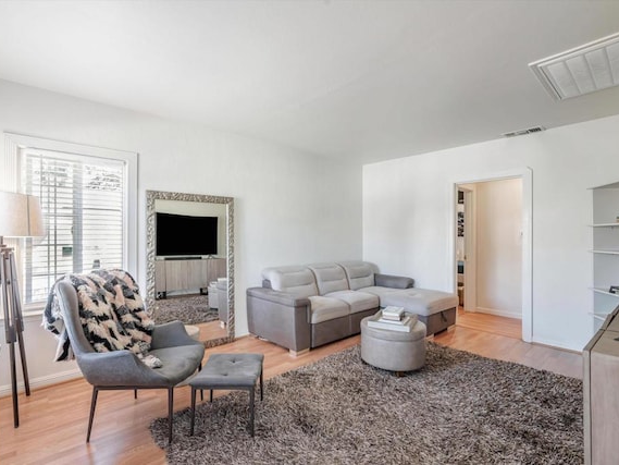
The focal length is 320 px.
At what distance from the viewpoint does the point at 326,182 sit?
500cm

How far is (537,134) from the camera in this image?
3760mm

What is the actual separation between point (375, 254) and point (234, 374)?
148 inches

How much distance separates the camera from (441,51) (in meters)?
2.12

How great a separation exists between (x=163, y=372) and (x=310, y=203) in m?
3.23

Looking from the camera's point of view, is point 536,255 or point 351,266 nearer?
point 536,255

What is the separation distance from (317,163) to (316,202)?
0.58 m

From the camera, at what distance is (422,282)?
4825 mm

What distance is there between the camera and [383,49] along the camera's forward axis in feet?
6.85

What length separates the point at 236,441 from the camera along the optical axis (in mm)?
1929

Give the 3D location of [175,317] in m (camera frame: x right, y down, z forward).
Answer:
(-1.40, 0.89, 3.30)

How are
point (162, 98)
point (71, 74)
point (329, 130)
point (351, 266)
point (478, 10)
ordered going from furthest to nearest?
point (351, 266), point (329, 130), point (162, 98), point (71, 74), point (478, 10)

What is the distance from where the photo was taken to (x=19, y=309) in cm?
226

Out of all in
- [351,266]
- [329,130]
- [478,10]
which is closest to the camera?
[478,10]

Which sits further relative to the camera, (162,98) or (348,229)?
(348,229)

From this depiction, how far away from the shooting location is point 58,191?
8.93 feet

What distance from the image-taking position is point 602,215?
3448 millimetres

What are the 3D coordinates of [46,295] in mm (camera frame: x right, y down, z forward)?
(-2269, 544, 2680)

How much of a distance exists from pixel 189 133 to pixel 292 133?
3.82 ft

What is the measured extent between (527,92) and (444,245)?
7.56ft

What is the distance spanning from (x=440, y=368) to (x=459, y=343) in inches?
35.6

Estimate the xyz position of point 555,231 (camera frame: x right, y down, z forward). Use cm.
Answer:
(274, -1, 368)

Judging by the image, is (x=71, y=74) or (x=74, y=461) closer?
(x=74, y=461)
